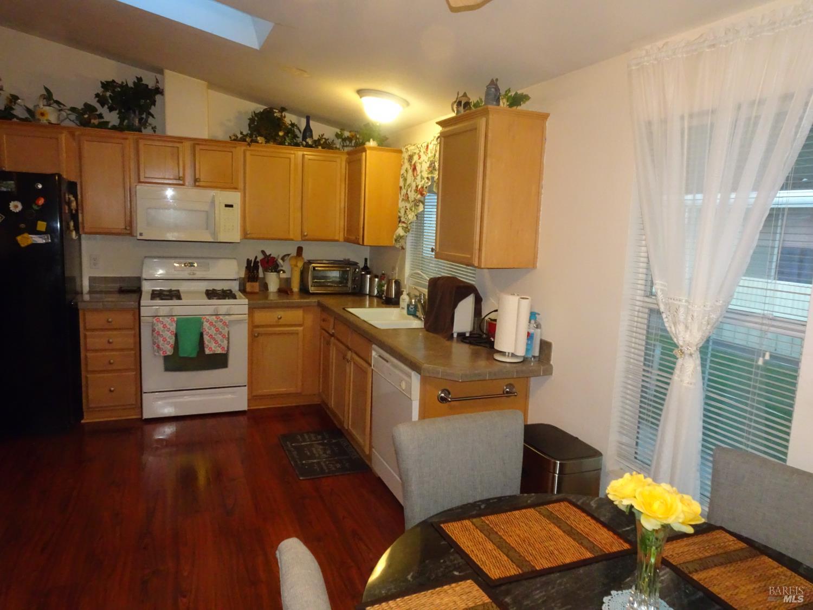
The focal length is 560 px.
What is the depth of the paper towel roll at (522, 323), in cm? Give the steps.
Edges: (527, 296), (522, 358)
Physical size ≈ 32.1 cm
Apparent size = √((527 - 522)² + (358 - 296)²) = 62 px
Depth = focal length · physical size / apparent size = 560 · 32.1 / 62 = 289.9 cm
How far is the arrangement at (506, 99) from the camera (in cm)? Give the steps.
Edges: (472, 101), (529, 99)
Physical size ≈ 29.0 cm
Apparent size = √((529 - 472)² + (101 - 99)²) = 57 px
Depth = focal length · physical size / apparent size = 560 · 29.0 / 57 = 284.9 cm
